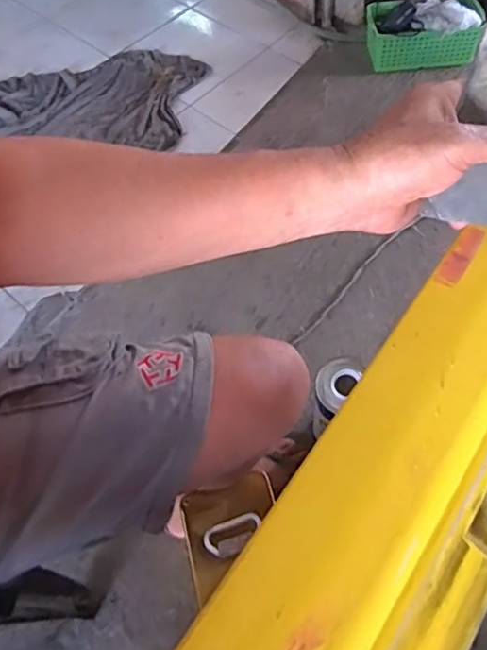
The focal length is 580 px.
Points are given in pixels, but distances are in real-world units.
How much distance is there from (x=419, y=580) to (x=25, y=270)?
26.0 centimetres

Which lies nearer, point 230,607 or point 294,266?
point 230,607

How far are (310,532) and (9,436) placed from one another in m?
0.28

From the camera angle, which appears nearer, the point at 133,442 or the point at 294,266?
the point at 133,442

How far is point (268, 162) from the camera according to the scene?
0.34m

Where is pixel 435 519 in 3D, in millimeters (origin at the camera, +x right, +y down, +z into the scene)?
(93, 89, 289)

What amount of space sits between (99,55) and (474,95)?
1390 millimetres

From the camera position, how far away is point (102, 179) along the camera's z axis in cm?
32.6

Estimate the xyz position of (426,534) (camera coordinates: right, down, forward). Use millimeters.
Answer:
(87, 95, 286)

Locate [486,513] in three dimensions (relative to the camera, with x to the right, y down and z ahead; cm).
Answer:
(12.3, 9.2, 30.3)

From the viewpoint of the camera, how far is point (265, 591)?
11.49 inches

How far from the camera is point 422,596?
11.07 inches

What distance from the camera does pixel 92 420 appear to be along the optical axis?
482 mm

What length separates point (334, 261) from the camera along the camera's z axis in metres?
1.18

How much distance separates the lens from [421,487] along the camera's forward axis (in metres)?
0.29

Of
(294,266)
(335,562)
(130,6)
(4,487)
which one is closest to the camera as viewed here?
(335,562)

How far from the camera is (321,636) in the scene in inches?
10.82

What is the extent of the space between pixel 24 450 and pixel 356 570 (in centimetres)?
29.5

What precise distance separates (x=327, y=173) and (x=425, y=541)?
19.9cm

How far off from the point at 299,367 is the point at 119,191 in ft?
0.90

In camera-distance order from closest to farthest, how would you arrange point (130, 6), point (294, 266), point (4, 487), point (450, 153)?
point (450, 153) < point (4, 487) < point (294, 266) < point (130, 6)

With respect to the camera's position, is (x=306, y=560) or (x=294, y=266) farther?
(x=294, y=266)

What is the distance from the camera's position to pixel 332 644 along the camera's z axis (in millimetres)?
273
